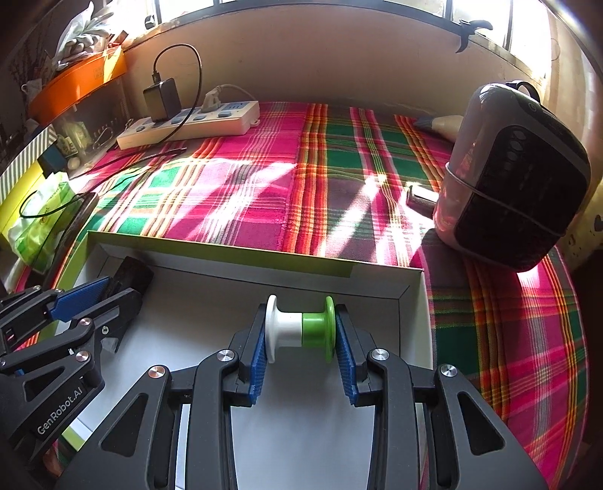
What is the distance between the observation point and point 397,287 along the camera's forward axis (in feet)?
0.401

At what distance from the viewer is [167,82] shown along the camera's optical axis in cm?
23.4

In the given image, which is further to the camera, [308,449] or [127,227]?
[127,227]

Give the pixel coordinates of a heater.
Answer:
[513, 177]

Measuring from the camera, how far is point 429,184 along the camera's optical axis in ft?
0.679

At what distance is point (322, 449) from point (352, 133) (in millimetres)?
317

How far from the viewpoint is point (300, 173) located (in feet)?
0.689

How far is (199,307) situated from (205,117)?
0.259 meters

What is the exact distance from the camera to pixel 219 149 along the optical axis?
24.4 cm

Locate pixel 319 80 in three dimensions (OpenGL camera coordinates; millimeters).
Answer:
(34, 302, -325)

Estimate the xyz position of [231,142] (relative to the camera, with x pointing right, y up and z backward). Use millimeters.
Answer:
(-82, 135, -252)

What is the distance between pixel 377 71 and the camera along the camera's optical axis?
0.289m

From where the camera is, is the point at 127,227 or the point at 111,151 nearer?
the point at 127,227

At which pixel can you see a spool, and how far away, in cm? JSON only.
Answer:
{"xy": [300, 328], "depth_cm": 10.2}

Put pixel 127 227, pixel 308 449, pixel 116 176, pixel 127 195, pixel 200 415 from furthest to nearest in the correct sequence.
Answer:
pixel 116 176
pixel 127 195
pixel 127 227
pixel 308 449
pixel 200 415

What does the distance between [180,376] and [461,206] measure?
0.175 metres

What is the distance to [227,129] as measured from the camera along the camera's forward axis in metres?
0.257

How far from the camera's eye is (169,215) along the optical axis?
0.591 ft

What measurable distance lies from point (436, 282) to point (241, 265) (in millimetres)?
130
